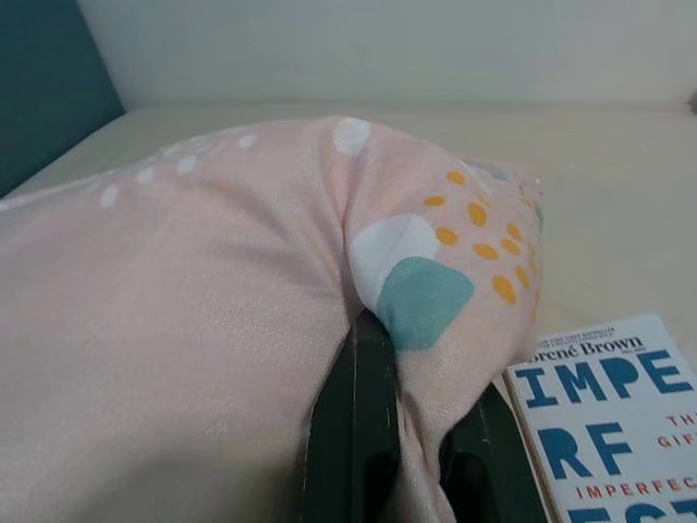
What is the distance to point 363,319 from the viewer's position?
93 millimetres

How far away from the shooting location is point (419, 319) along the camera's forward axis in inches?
3.25

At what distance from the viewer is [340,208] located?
0.403 ft

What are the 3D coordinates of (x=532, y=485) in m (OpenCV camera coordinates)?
(0.026, 0.033, 0.062)

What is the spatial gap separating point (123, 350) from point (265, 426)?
0.115ft

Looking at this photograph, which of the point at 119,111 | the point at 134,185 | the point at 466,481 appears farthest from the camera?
the point at 119,111

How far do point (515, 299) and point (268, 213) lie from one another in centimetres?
6.8

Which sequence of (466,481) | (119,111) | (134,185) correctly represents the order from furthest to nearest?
(119,111) → (134,185) → (466,481)

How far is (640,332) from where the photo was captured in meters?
0.398

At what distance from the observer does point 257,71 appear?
901 mm

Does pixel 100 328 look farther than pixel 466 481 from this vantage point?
Yes

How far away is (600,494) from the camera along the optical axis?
304mm

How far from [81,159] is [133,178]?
800 mm

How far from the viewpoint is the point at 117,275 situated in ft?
0.362

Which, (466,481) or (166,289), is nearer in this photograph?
(466,481)

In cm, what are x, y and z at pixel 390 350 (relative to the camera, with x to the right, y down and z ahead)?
(0.8, 1.8, 8.3)

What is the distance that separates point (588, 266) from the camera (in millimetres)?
515

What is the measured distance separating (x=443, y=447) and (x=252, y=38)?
0.940 m

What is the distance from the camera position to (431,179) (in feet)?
0.416

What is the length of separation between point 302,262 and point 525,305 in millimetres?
55

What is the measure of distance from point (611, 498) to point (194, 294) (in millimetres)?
330

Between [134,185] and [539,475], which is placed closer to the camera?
[134,185]

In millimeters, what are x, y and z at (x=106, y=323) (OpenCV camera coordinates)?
(-54, 15, 98)
